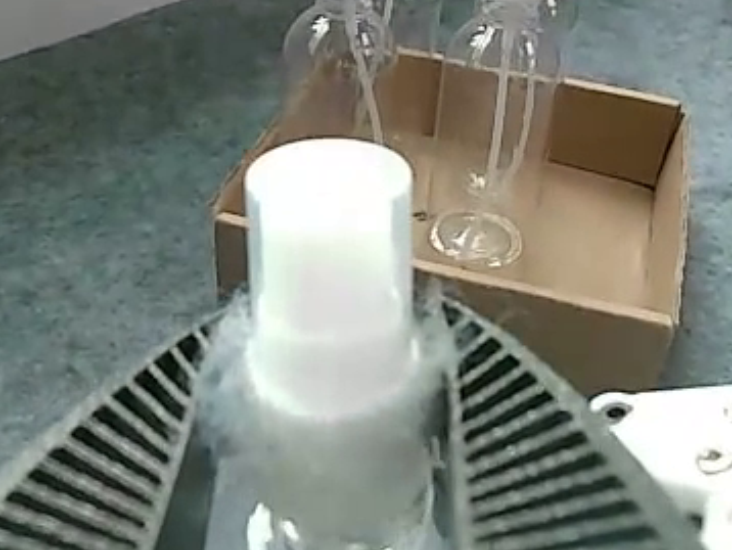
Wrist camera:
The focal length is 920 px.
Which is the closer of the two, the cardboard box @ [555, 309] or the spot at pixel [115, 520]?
the spot at pixel [115, 520]
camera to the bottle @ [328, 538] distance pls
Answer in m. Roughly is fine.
0.12 m
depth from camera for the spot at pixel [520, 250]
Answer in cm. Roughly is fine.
38 cm
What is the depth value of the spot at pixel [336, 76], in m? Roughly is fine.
0.32 m
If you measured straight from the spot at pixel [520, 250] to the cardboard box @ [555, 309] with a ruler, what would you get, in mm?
86 mm
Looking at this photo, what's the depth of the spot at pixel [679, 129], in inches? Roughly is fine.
15 in
